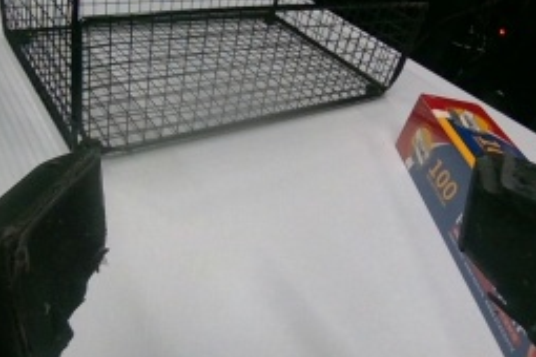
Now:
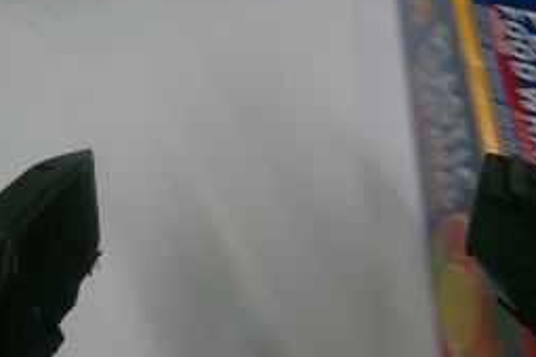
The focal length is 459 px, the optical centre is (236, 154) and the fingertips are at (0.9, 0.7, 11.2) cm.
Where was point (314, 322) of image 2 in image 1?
out of view
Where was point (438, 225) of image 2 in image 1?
[523, 355]
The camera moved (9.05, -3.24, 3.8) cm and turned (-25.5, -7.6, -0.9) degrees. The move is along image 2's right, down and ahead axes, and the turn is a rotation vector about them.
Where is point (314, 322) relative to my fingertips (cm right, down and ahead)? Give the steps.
Same point in image 1: out of view, so can't triangulate
Depth by eye ~ 18.5 cm
Right of the camera = (x - centre x) * depth / focal length = (314 - 236) * 18.5 / 459 = 3.1 cm
Down from the camera = (y - centre y) * depth / focal length = (322 - 154) * 18.5 / 459 = 6.8 cm
Offset = (right, down, depth) - fingertips = (3.1, 6.8, 18.5) - (0.9, 0.7, 11.2) = (2.2, 6.1, 7.3) cm
If I closed now, would that point be between the fingertips? no
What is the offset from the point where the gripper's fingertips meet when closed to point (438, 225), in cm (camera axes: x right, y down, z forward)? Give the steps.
Same point in image 1: (523, 355)
Lens distortion: small
With the camera's turn undone = (523, 355) rotated by (25.5, 7.6, 0.9) degrees = (582, 152)
Shift in x = 582 - 438 = 144 px
Pixels from centre = 582 - 236 = 346 px
Depth = (focal length * move right - pixels from centre * move ahead) / shift = (459 * 9.05 - 346 * 3.8) / 144 = (4153.95 - 1314.8) / 144 = 2839.15 / 144 = 19.7 cm
Right of the camera = (x - centre x) * depth / focal length = (438 - 236) * 19.7 / 459 = 8.7 cm
Down from the camera = (y - centre y) * depth / focal length = (225 - 154) * 19.7 / 459 = 3.0 cm
Offset = (right, down, depth) - fingertips = (8.7, 3.0, 19.7) - (0.9, 0.7, 11.2) = (7.8, 2.3, 8.5) cm
If I closed now, would that point be between the fingertips? no
